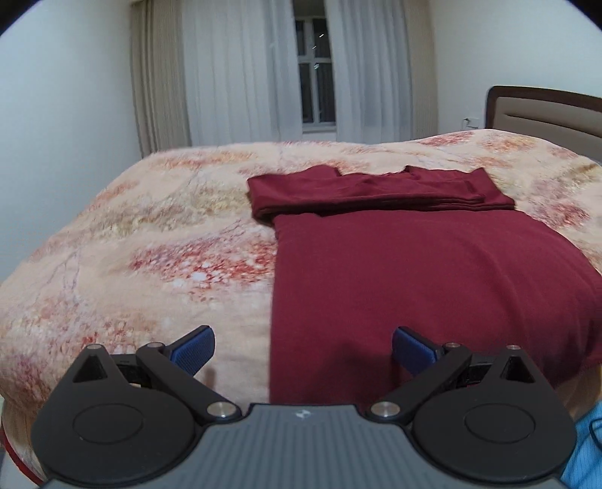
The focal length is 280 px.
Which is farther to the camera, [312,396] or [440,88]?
[440,88]

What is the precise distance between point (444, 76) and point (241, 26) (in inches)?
84.40

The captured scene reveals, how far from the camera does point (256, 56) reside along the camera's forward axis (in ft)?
7.009

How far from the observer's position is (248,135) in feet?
8.225

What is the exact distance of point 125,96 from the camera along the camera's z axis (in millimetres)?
1845

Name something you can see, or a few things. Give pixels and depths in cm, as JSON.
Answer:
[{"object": "bed", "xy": [131, 245], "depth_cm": 28.9}, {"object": "wall socket", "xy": [472, 122], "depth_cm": 204.6}]

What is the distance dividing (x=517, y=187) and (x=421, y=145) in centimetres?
48.5

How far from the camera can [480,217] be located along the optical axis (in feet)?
1.035

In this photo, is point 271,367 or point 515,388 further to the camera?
point 271,367

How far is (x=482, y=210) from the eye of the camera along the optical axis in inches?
13.83

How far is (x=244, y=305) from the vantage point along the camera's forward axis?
19.2cm

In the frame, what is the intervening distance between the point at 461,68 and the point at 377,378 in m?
3.024

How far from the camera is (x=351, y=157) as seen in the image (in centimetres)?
68.6

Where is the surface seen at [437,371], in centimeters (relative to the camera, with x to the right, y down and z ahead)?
(4.2, 3.5, 7.6)

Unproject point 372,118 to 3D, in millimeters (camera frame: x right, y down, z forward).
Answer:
(714, -1490, 2601)

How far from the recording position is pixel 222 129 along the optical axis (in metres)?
2.431

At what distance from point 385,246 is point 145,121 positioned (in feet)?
9.486
